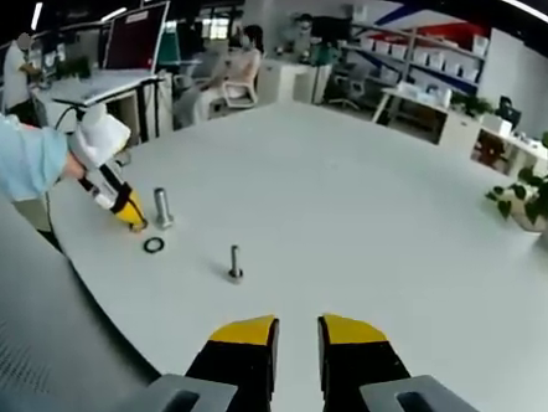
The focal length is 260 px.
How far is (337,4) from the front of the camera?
4367 mm

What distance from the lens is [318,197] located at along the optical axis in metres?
0.527

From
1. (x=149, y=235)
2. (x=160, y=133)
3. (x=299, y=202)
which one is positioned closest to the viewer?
(x=149, y=235)

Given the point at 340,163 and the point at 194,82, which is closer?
the point at 340,163

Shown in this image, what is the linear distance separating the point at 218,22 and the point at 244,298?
22.320 feet

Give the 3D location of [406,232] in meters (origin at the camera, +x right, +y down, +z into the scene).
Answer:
(0.251, 0.052, 0.455)

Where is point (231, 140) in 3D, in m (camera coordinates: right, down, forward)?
(-0.126, -0.190, 0.746)

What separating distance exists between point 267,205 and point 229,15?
6.556 m

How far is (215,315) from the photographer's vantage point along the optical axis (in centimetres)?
29.0

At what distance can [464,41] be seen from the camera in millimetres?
3300

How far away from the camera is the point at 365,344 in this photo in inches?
3.19

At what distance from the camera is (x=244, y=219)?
45.0 cm

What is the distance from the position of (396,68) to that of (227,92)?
3890 millimetres

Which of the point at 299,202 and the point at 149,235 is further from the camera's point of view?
the point at 299,202

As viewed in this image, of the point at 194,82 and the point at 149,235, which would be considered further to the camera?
the point at 194,82

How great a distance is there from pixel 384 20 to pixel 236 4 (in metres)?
3.477

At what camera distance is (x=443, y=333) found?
27.2cm

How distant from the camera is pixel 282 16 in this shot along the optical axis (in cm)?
497.3

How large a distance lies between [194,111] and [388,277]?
2267 millimetres

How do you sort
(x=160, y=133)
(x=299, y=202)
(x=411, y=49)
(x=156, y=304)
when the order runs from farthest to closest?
1. (x=411, y=49)
2. (x=160, y=133)
3. (x=299, y=202)
4. (x=156, y=304)

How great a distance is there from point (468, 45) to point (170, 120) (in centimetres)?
529.7

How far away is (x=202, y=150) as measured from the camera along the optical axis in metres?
0.674

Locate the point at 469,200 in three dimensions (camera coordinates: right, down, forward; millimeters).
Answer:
(551, -13, 595)
